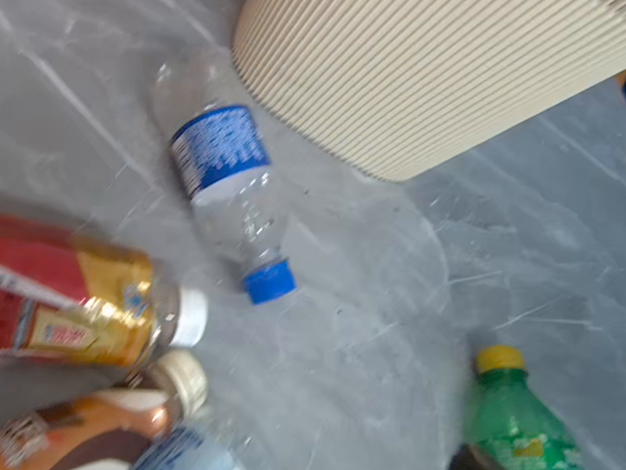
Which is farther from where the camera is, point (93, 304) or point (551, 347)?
point (551, 347)

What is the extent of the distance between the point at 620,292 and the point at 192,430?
1.517ft

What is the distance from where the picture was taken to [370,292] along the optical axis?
0.41 metres

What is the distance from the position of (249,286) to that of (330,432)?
103 mm

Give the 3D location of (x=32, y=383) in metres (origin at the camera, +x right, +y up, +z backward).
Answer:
(-0.151, -0.075, -0.263)

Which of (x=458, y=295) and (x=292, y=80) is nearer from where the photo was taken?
(x=292, y=80)

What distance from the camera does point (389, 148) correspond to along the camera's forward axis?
0.41 m

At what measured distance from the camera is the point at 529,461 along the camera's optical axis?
37.3 centimetres

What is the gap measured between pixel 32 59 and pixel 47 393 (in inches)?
7.92

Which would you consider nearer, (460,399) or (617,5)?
(617,5)

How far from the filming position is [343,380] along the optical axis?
0.37 metres

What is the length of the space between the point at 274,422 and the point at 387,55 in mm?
224

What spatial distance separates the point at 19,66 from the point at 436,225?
13.65 inches

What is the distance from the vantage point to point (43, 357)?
0.23 m

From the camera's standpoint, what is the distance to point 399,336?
413mm

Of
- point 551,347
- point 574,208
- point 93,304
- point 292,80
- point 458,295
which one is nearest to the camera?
point 93,304

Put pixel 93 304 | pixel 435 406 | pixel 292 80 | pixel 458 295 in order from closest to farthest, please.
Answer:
pixel 93 304, pixel 292 80, pixel 435 406, pixel 458 295

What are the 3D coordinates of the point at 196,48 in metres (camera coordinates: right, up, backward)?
(-0.093, 0.139, -0.395)

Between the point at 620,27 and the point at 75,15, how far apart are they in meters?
0.33

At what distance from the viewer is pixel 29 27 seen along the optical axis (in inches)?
12.60

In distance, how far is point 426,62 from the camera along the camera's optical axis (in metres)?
0.34

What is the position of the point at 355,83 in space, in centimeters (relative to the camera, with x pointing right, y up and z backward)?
(2.6, 9.8, -36.7)

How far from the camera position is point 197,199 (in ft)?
1.06
